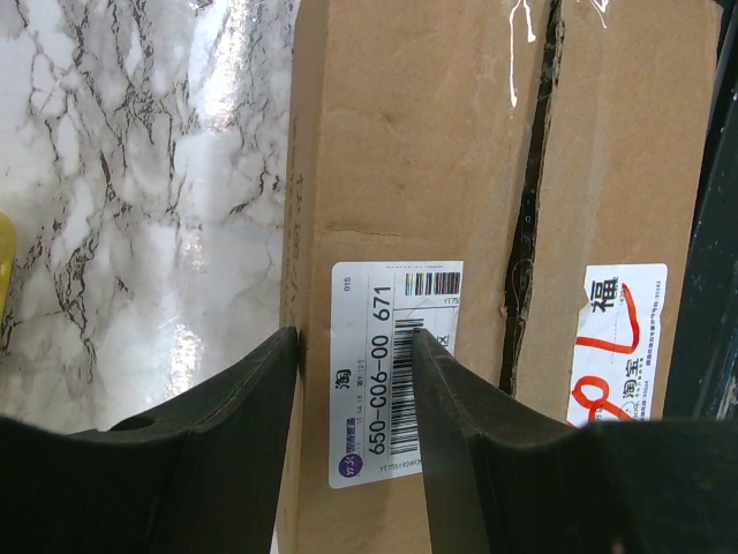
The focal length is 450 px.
Compared with the point at 145,109, is the point at 468,155 farther from the camera?
No
Depth to the point at 371,322, please.
5.4in
Could you work out the distance between the point at 371,322 and the point at 468,155?
2.3in
the depth at the point at 125,215?
8.0in
If I'm looking through this camera, how far away is the point at 371,517?
5.9in
